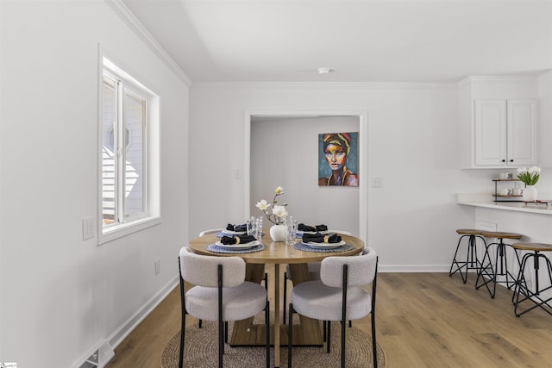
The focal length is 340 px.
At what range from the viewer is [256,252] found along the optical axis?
2.04m

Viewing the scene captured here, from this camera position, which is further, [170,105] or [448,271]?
[448,271]

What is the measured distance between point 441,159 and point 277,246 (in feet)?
9.89

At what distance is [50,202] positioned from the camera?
1.70m

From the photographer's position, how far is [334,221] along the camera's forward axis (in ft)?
18.2

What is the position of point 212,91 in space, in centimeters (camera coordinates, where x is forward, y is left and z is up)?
(429, 81, 118)

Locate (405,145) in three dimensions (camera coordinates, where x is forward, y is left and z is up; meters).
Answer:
(4.27, -1.65, 0.49)

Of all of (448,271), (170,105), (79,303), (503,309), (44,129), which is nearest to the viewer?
(44,129)

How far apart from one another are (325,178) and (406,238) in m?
1.70

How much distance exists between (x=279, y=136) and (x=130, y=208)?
10.6 ft

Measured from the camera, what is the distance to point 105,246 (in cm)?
224

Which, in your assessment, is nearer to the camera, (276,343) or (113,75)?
(276,343)

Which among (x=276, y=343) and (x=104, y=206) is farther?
(x=104, y=206)

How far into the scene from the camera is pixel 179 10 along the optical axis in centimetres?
242

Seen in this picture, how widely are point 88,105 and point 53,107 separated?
0.32m

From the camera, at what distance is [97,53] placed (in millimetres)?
2117

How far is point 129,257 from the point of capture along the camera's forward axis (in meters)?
2.61

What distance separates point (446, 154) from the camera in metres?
4.27

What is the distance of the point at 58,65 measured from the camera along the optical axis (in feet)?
5.74

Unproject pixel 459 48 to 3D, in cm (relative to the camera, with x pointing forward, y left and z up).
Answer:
(315, -172, 127)

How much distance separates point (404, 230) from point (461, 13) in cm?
260

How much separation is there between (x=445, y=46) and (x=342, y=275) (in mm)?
2506

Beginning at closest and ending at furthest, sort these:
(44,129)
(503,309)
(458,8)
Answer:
1. (44,129)
2. (458,8)
3. (503,309)
